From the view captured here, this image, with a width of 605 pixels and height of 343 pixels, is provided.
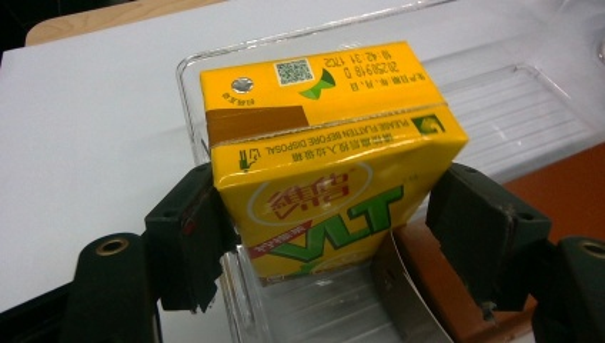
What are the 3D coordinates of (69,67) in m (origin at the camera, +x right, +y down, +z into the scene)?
(-0.201, -0.089, 0.264)

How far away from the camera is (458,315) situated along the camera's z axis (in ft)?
0.34

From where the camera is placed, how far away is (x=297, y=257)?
109 millimetres

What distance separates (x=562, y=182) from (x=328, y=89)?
120mm

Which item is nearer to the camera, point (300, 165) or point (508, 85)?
point (300, 165)

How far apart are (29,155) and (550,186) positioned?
0.31 m

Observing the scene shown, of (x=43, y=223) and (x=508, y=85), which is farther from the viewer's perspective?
(x=508, y=85)

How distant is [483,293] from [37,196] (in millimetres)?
249

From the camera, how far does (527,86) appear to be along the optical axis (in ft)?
0.79

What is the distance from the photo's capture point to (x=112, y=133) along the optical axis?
226 millimetres

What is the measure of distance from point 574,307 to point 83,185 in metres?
0.24

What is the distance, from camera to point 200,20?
29.5cm

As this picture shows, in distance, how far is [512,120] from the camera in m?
0.22

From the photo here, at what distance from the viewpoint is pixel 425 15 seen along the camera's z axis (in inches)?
11.49

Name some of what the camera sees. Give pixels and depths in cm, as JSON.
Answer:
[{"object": "yellow drink carton", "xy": [324, 153], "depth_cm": 6.2}]

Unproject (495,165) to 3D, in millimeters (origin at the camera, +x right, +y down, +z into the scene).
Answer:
(128, -5, 204)

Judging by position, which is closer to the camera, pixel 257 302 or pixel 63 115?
pixel 257 302

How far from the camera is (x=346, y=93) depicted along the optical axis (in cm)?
6.8
